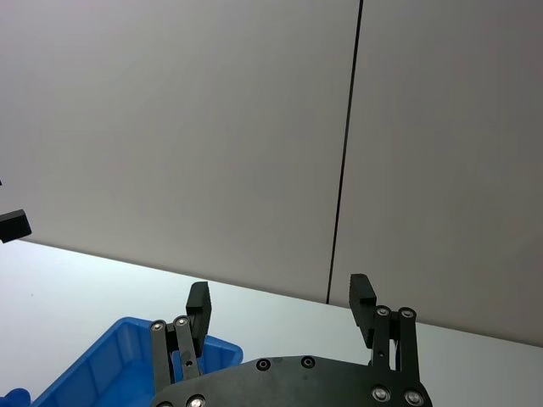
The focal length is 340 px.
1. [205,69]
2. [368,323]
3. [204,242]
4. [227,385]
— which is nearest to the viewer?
[227,385]

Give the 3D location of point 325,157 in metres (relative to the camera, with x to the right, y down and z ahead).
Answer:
(0.083, -0.070, 0.501)

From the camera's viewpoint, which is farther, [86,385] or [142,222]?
[142,222]

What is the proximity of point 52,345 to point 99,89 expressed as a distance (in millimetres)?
415

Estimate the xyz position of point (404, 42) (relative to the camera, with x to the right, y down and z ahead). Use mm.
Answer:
(170, -204, 418)

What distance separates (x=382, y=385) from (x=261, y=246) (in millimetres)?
496

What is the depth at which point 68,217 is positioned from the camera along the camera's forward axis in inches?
27.22

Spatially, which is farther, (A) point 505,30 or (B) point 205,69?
(B) point 205,69

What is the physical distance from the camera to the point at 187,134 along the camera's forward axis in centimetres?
55.4

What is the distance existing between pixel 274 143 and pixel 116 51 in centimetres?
29.7

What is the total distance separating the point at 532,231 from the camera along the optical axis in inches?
17.69

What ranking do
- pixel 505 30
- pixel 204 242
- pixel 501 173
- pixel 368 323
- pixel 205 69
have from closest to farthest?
pixel 368 323, pixel 505 30, pixel 501 173, pixel 205 69, pixel 204 242

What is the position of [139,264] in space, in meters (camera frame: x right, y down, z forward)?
(-0.266, 0.123, 0.681)

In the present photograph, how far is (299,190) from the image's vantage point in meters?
0.532

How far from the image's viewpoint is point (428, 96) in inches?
16.96

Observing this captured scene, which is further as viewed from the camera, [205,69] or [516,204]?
[205,69]

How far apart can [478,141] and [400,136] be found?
9.6 cm

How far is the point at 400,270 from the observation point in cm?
53.1

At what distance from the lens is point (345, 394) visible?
0.307 feet

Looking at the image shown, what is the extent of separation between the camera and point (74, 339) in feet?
1.641

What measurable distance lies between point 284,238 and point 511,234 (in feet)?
1.082

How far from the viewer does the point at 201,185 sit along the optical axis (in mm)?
580

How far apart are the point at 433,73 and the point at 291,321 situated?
415mm
